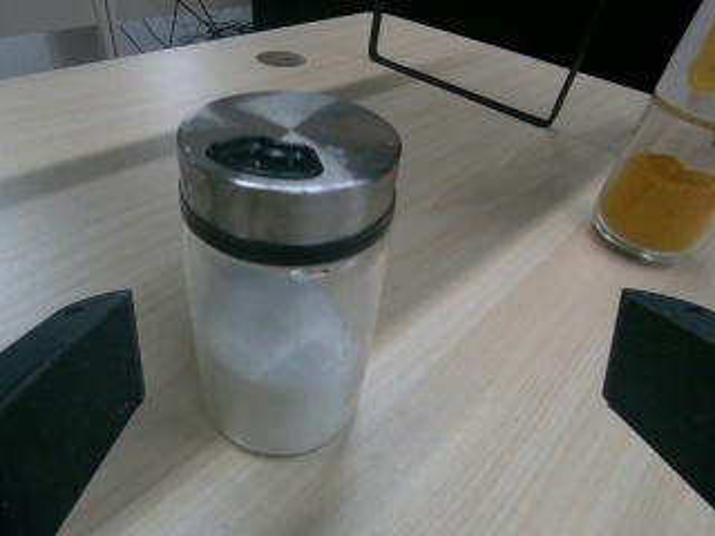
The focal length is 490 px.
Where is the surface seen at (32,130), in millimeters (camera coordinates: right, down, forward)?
(-236, -100, 336)

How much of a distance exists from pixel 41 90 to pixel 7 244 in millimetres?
209

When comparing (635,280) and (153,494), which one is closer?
(153,494)

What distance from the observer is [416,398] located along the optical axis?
21.0 centimetres

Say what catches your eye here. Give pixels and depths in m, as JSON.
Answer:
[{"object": "shaker", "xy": [287, 269], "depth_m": 0.126}]

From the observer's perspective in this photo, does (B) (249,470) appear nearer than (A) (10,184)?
Yes

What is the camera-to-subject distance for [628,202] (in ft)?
0.970

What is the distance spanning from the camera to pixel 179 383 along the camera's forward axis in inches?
7.83

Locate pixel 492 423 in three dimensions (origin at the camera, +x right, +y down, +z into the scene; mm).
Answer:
(56, 65, 206)

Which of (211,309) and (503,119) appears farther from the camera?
(503,119)

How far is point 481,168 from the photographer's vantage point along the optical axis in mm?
379

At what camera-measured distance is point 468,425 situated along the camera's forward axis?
20.3 cm

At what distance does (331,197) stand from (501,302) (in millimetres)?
173

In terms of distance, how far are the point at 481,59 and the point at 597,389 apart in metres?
0.472

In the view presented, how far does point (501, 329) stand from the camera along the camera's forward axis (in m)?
0.249

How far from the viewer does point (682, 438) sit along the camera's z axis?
79mm

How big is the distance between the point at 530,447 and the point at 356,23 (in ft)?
1.988

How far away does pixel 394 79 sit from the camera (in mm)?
505
